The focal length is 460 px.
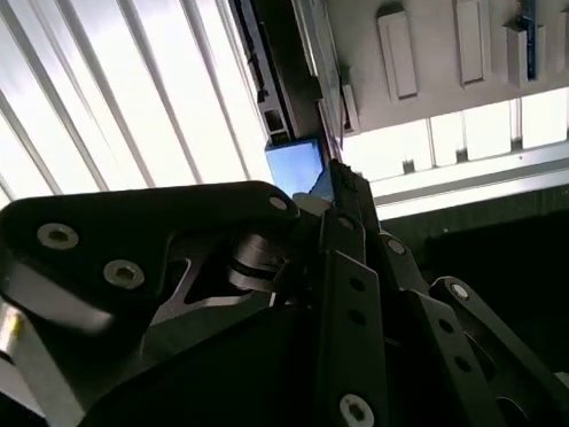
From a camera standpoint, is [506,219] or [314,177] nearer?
[314,177]

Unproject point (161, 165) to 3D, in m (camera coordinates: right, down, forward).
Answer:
(-0.096, -0.037, 0.361)

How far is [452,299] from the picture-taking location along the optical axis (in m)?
0.114

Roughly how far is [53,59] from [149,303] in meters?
0.310

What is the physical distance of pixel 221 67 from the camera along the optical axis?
1.042 ft

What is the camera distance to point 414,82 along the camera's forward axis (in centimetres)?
29.4

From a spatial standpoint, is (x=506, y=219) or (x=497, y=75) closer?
(x=497, y=75)

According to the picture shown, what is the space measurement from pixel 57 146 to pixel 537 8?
1.121 ft

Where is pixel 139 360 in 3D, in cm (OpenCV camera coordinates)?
(-2.5, 2.5, 7.9)

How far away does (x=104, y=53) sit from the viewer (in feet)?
1.049

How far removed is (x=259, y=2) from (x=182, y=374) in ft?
0.407

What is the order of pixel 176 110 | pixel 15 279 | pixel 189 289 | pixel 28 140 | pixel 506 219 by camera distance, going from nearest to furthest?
1. pixel 15 279
2. pixel 189 289
3. pixel 176 110
4. pixel 28 140
5. pixel 506 219

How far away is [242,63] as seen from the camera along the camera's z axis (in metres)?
0.315

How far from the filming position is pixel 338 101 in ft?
0.784

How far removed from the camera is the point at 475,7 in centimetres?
26.5

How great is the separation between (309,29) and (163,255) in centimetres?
11.3

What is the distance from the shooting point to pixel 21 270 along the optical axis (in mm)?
74

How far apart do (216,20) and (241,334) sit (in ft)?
0.883

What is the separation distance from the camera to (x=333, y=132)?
17.7 centimetres

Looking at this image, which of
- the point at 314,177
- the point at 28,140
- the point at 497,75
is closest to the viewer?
the point at 314,177

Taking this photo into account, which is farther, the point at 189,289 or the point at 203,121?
the point at 203,121

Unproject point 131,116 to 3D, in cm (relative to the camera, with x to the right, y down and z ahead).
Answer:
(-11.2, -7.1, 34.2)

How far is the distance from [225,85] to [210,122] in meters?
0.030
